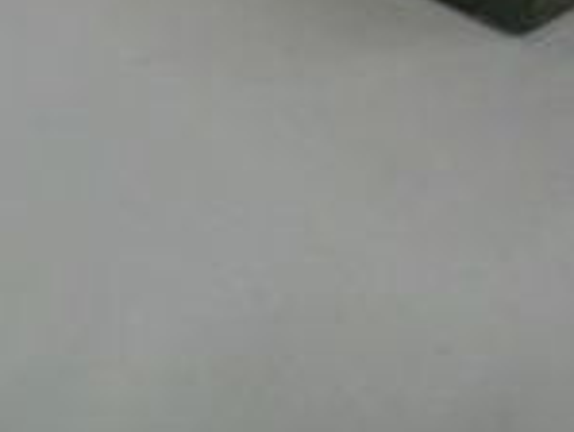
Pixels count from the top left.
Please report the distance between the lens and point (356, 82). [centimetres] Maybe 22.6cm.
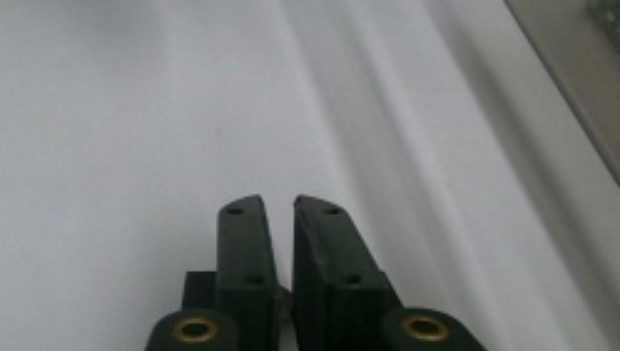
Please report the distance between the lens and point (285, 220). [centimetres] Maybe 10.3cm.
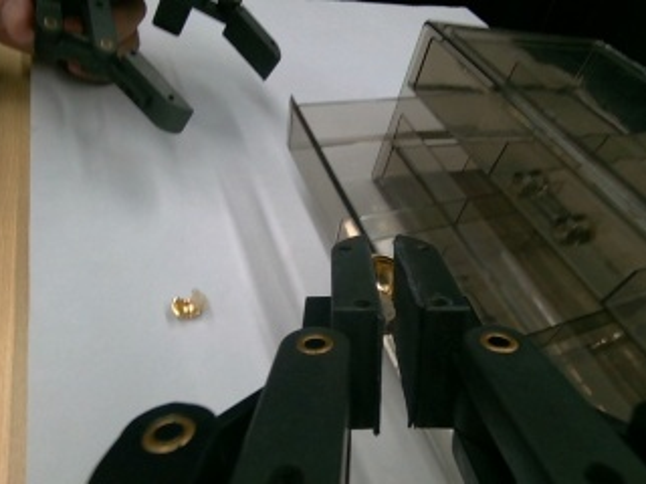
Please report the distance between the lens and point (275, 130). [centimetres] Maybe 31.0cm.
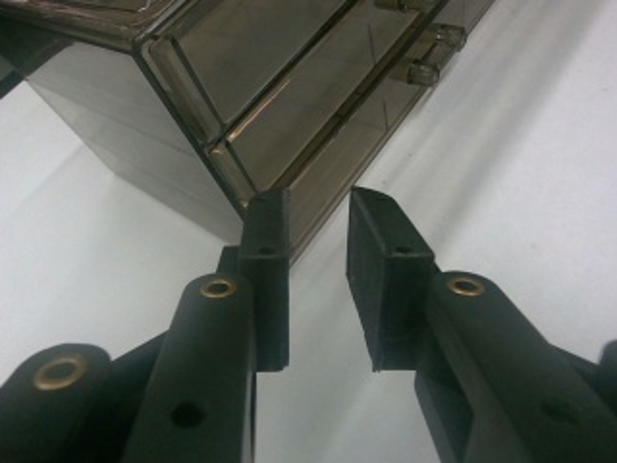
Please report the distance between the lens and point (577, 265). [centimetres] Maybe 14.3cm.
